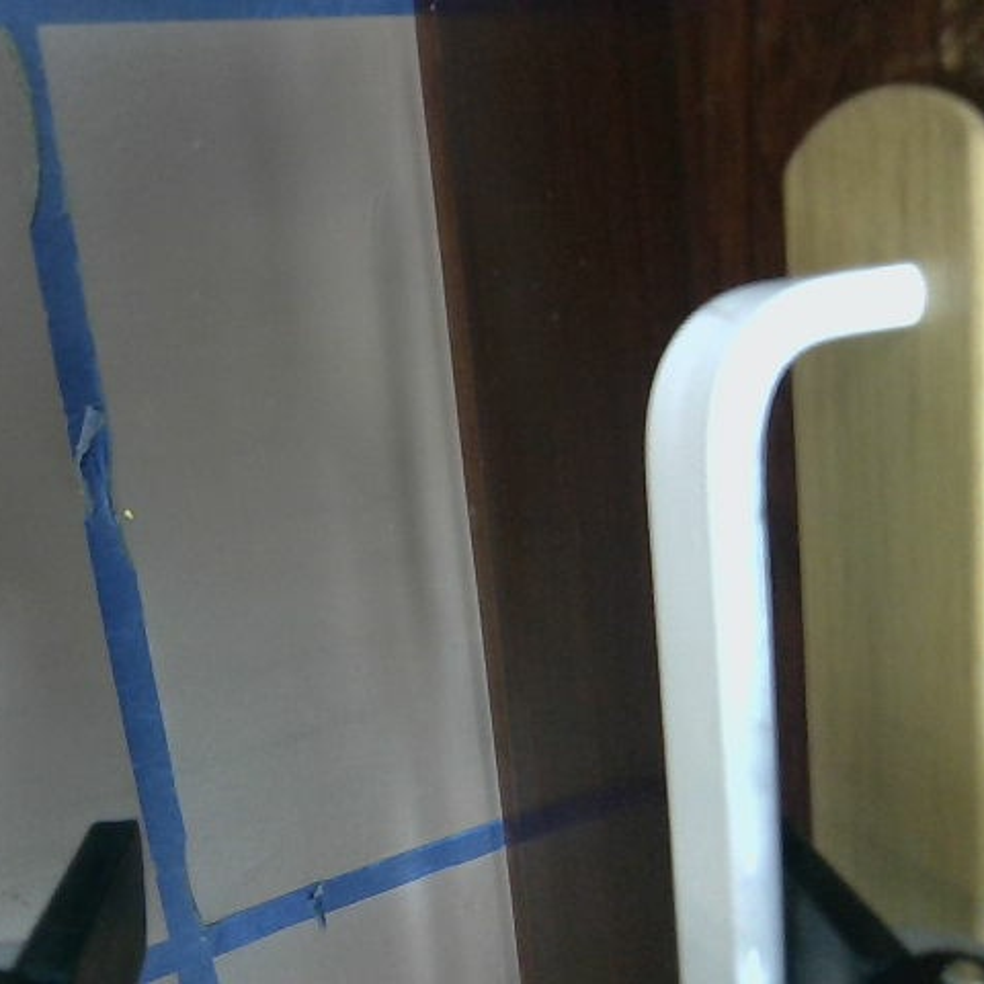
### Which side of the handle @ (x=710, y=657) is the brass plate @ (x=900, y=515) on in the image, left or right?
right

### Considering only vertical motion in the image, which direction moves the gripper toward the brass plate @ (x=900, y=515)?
up

